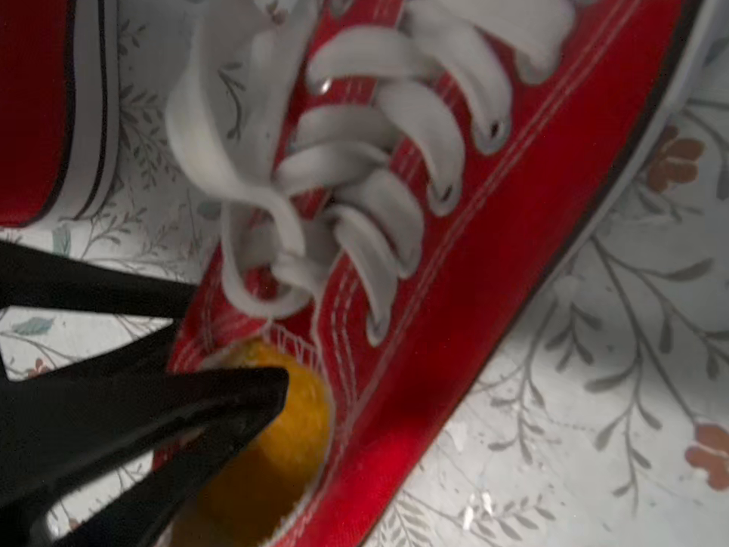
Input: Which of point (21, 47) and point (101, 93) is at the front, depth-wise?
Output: Point (21, 47).
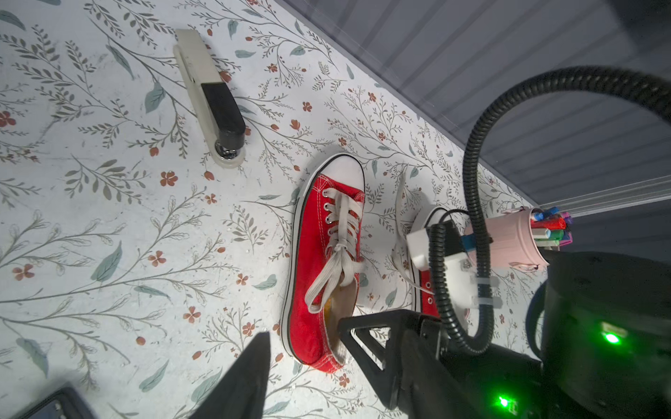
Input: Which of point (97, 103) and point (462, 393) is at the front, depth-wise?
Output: Point (462, 393).
